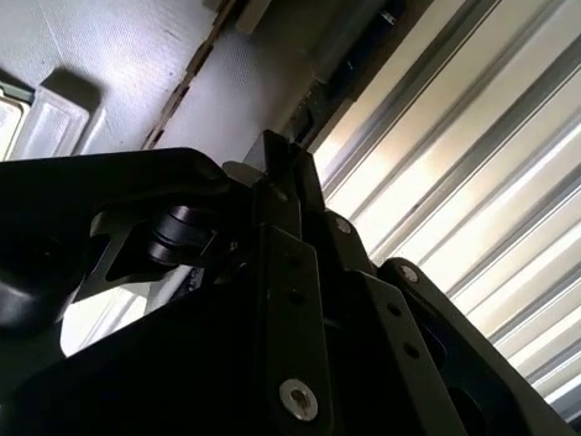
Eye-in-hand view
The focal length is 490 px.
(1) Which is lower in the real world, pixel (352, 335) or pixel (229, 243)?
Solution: pixel (229, 243)
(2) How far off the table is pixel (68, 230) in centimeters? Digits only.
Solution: 9.2
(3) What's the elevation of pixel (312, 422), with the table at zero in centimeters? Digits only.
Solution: 12.0
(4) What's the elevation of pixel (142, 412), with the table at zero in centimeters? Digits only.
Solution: 11.7
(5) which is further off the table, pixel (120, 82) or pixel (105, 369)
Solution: pixel (105, 369)
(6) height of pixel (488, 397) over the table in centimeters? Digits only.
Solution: 10.2
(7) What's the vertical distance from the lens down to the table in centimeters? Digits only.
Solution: 15.6
